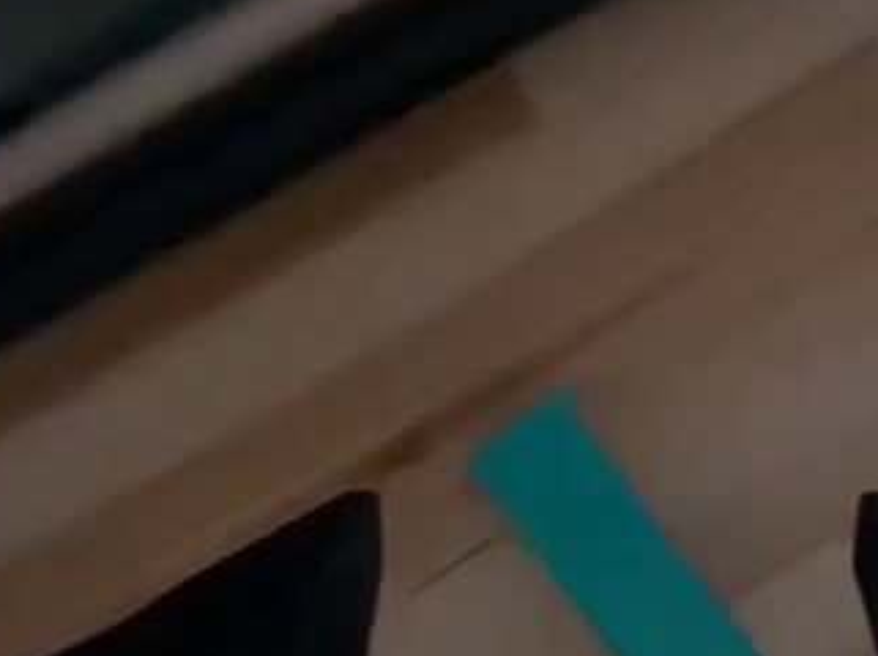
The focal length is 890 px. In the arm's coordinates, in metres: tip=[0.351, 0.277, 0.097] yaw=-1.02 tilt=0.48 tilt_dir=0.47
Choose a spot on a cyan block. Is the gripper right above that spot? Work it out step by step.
Cyan block: pixel (622, 564)
Going straight down, the gripper lands at: (575, 522)
Offset right in the picture ~ 0.009 m
Offset up in the picture ~ -0.009 m
Picture right, in the arm's axes = (cos(yaw), sin(yaw)) = (cos(-1.02), sin(-1.02)) = (0.523, -0.852)
Picture up, in the arm's axes = (-sin(yaw), cos(yaw)) = (0.852, 0.523)
Move = offset right * picture right + offset up * picture up = 0.009 * (0.523, -0.852) + (-0.009) * (0.852, 0.523) = (-0.003, -0.012) m
Target = tip + move = (0.351, 0.277) + (-0.003, -0.012) = (0.348, 0.265) m
Length of the move = sqrt((-0.003)**2 + (-0.012)**2) = 0.012 m
Lined up (within 0.02 m)? 0.012 < 0.02, so yes
